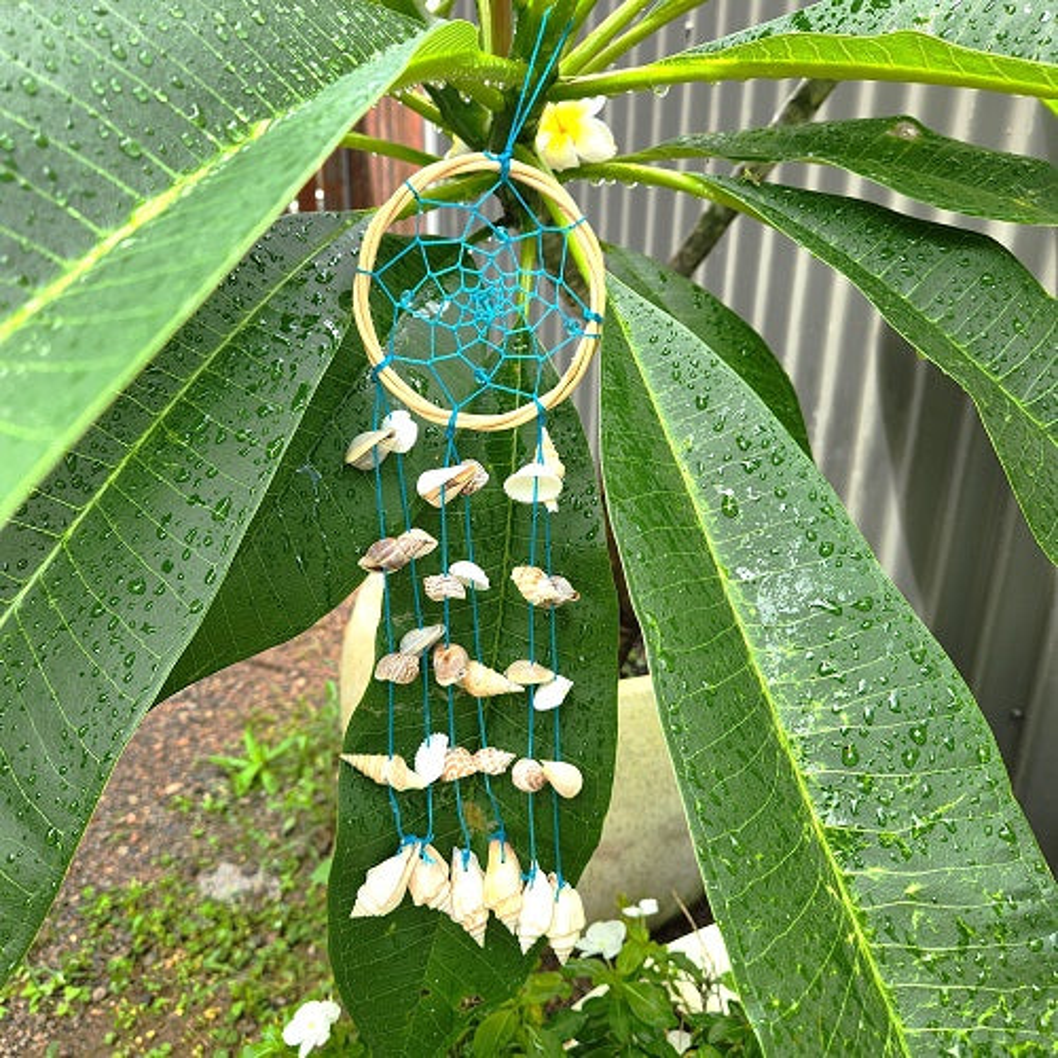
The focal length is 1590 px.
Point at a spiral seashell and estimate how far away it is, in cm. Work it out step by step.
Pixel: (468, 896)
Edges: (460, 849), (483, 946)
Size in the image = sqrt((483 - 460)^2 + (946 - 849)^2) = 100 px
True size: about 4.1 cm
Distance from the camera = focal length * true size / size in the image = 1590 * 4.1 / 100 = 65.2 cm
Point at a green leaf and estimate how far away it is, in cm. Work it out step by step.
Pixel: (426, 944)
Edges: (400, 1052), (566, 405)
Size in the image = sqrt((566 - 400)^2 + (1052 - 405)^2) = 668 px
True size: about 28.2 cm
Distance from the camera = focal length * true size / size in the image = 1590 * 28.2 / 668 = 67.1 cm
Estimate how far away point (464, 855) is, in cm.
65.4
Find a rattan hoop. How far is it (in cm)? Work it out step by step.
Pixel: (587, 269)
Edges: (477, 428), (483, 155)
Size in the image = sqrt((483 - 477)^2 + (428 - 155)^2) = 273 px
True size: about 10.1 cm
Distance from the camera = focal length * true size / size in the image = 1590 * 10.1 / 273 = 58.8 cm
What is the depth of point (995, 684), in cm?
93.2
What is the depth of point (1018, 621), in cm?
90.5
